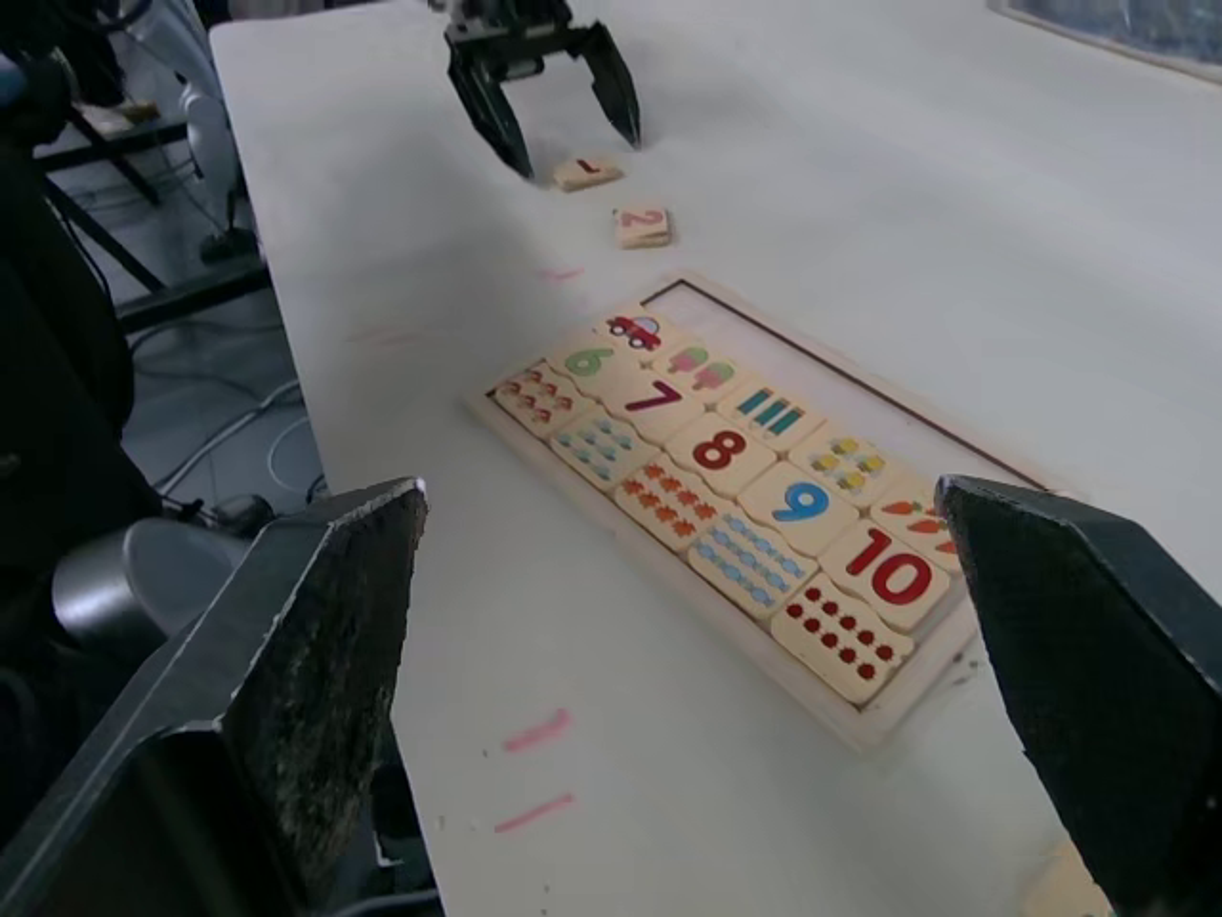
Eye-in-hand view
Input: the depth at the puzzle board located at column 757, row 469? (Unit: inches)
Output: Around 10.5 inches
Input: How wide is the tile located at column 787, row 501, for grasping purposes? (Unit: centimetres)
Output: Around 3.3 centimetres
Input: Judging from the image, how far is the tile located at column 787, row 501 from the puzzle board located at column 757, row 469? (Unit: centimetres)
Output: Around 1.7 centimetres
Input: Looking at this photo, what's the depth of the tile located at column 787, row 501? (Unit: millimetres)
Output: Around 257 millimetres
